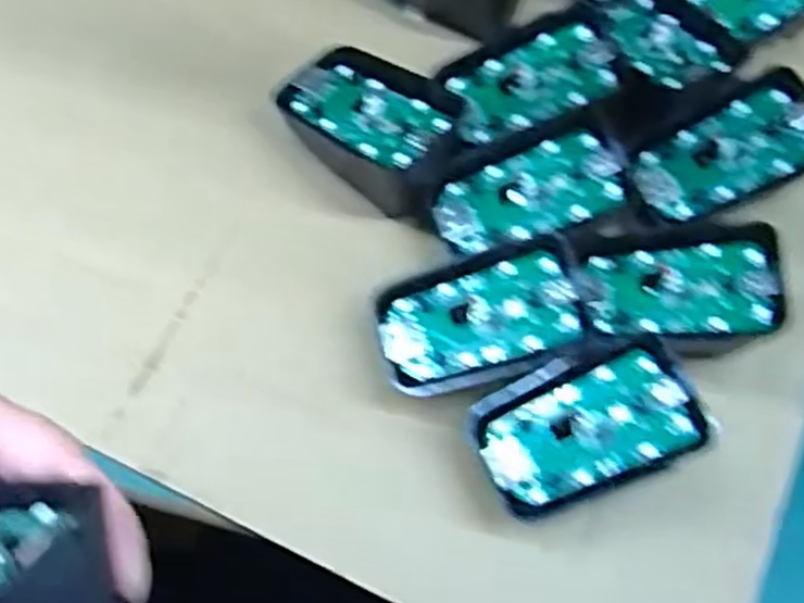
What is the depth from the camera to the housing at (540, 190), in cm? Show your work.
Opposite edges: (434, 228), (624, 158)
Physical span across the view ~ 7.6 cm
Span in the image = sqrt((624 - 434)**2 + (228 - 158)**2) = 202 px
Focal length ~ 830 px
Depth = focal length * physical span / span in the image = 830 * 7.6 / 202 = 31.2 cm
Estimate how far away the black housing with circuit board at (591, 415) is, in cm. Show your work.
Opposite edges: (482, 465), (690, 385)
Physical span across the view ~ 7.5 cm
Span in the image = sqrt((690 - 482)**2 + (465 - 385)**2) = 223 px
Depth = focal length * physical span / span in the image = 830 * 7.5 / 223 = 27.9 cm
